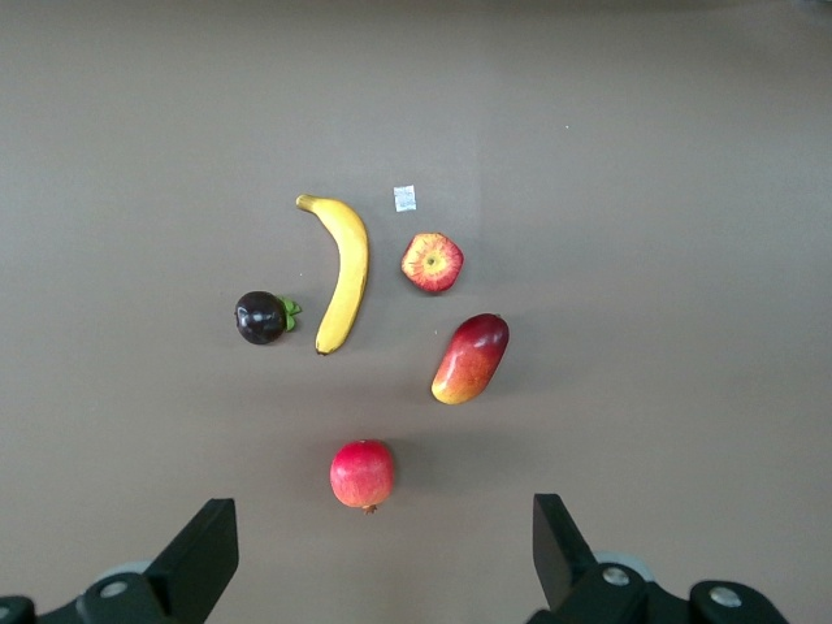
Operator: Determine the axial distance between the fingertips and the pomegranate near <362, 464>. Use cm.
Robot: The pomegranate near <362, 464> is 41 cm ahead.
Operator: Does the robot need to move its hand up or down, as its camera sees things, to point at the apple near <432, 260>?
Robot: Move the hand up.
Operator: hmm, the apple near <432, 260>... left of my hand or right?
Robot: Right, judging by the image.
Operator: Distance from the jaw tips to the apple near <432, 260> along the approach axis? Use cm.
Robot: Approx. 41 cm.
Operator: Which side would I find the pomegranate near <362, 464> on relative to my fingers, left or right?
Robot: Left, that's it.
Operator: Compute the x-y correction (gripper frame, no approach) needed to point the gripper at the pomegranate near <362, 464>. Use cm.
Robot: Shift 6 cm left and 15 cm down.
